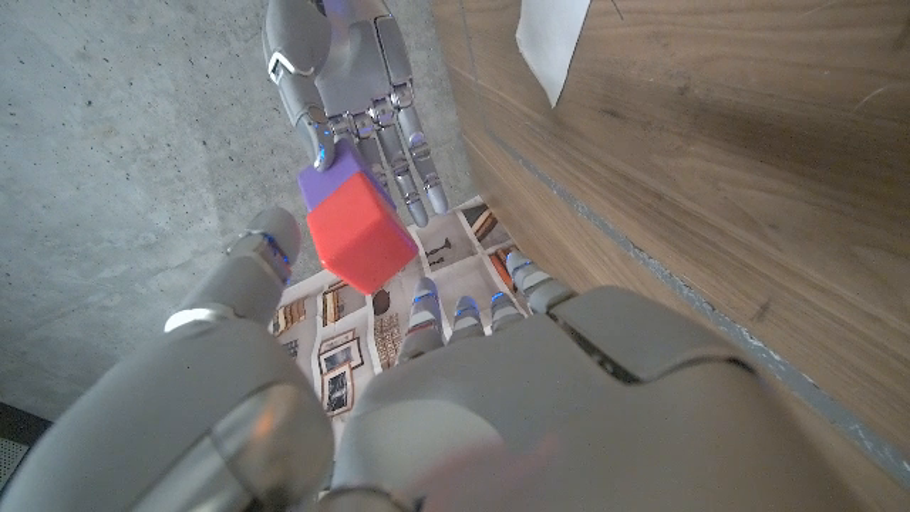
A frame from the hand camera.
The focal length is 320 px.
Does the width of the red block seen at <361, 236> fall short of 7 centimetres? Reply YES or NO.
YES
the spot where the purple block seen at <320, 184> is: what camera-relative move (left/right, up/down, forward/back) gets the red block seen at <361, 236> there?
left 3.1 centimetres, then up 3.0 centimetres, then forward 2.5 centimetres
